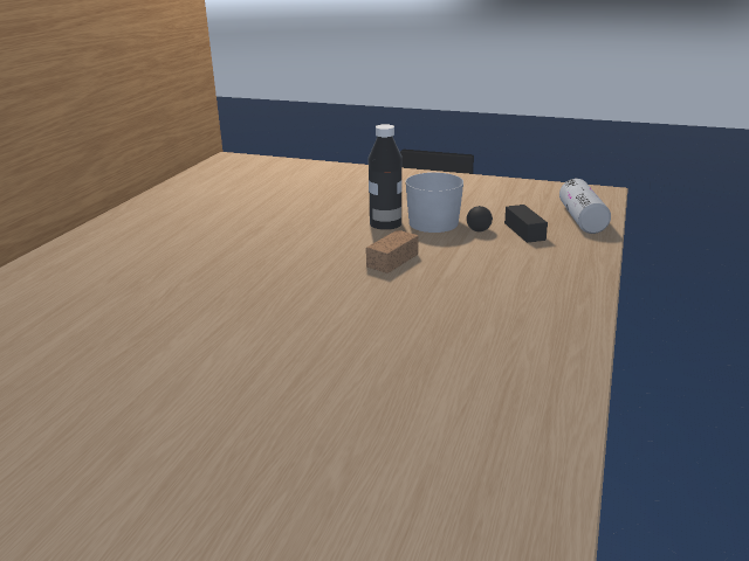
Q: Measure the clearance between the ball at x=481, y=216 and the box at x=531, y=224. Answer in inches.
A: roughly 1.3 in
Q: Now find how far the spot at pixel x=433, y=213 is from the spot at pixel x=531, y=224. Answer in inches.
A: roughly 6.2 in
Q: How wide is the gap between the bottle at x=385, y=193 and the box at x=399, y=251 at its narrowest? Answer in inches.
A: roughly 3.2 in
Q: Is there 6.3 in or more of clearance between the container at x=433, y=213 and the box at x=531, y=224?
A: no
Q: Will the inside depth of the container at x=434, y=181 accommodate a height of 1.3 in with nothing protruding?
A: yes
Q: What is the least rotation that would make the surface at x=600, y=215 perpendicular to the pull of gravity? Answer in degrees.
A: roughly 89°
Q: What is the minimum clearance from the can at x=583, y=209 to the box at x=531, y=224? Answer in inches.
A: roughly 2.4 in
